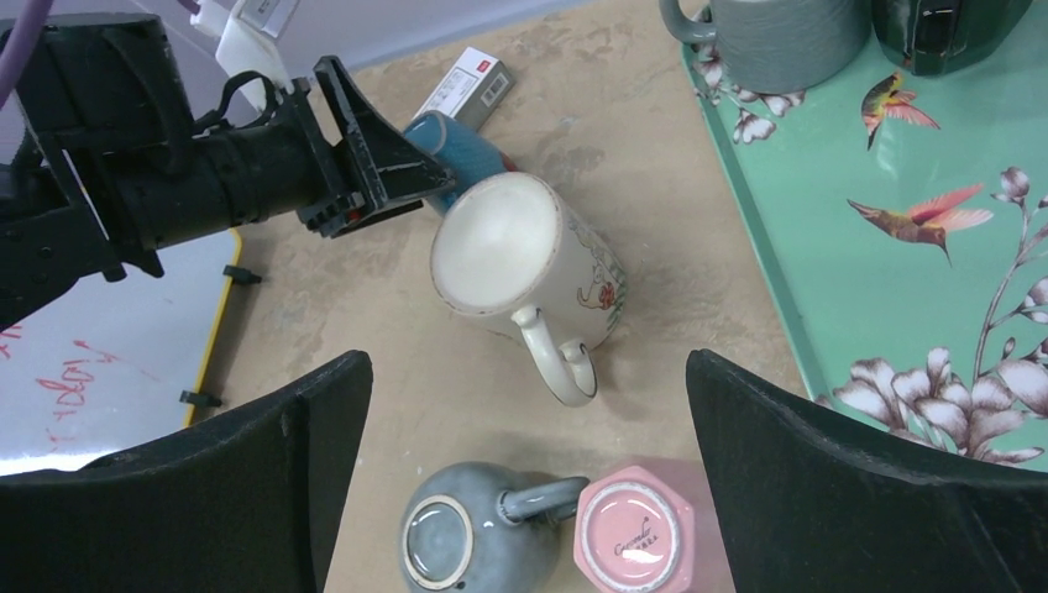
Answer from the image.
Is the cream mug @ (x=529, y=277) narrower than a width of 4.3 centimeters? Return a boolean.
false
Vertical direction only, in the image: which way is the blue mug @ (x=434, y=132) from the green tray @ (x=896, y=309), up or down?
up
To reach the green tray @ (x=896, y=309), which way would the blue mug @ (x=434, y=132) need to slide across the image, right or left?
right
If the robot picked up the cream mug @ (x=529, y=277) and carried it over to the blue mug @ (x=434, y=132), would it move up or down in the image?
up
